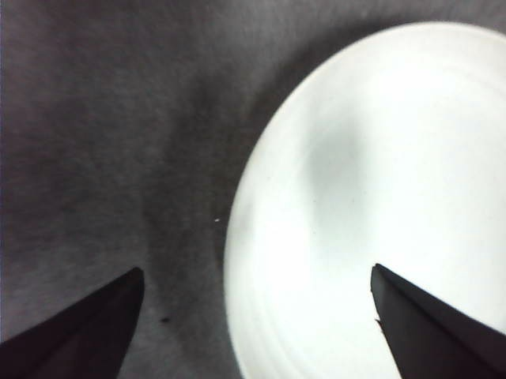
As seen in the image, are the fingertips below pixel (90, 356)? No.
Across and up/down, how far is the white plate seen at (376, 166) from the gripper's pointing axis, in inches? Move the gripper 2.2in to the right and 0.8in up.
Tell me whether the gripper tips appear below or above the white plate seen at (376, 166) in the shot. In the shot, the gripper tips are below the white plate seen at (376, 166).
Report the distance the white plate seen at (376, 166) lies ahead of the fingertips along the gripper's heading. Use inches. 2.4in.
